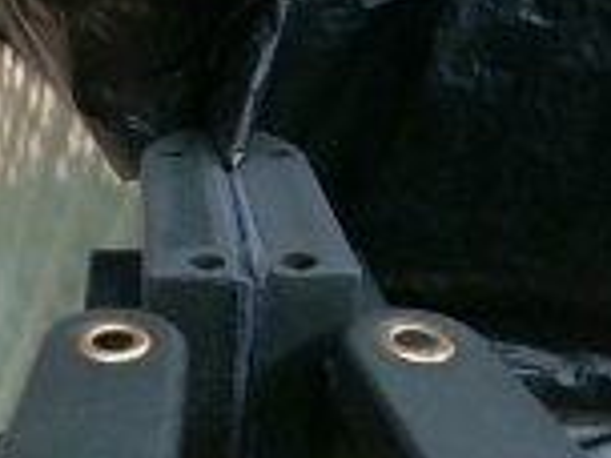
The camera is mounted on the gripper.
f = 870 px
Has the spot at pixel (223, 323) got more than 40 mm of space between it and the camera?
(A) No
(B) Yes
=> B
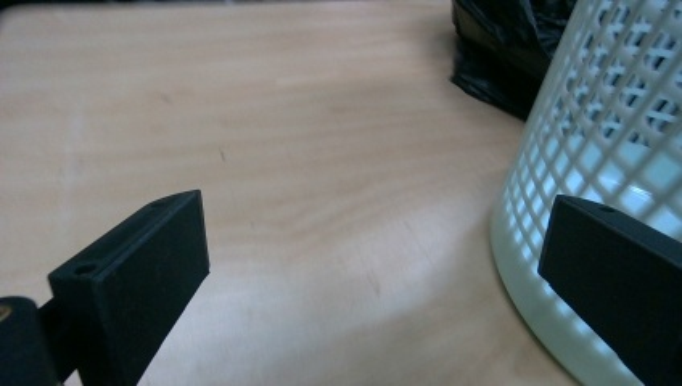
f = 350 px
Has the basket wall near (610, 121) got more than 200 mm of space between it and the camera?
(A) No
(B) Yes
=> A
